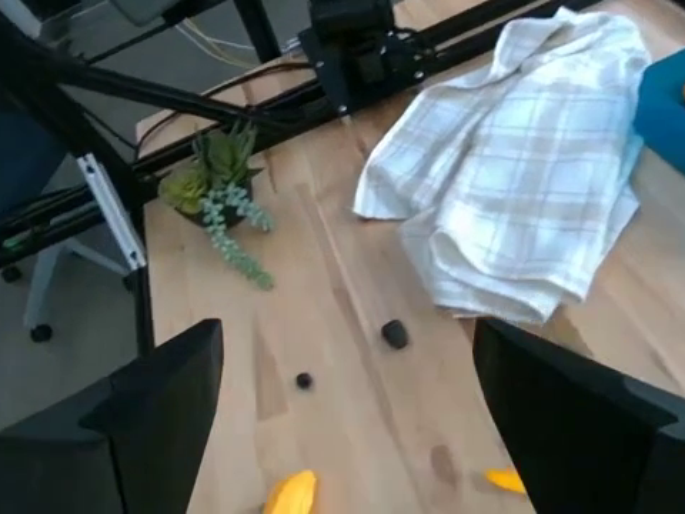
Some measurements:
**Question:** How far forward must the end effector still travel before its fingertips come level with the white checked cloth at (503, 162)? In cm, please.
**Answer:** 39.7 cm

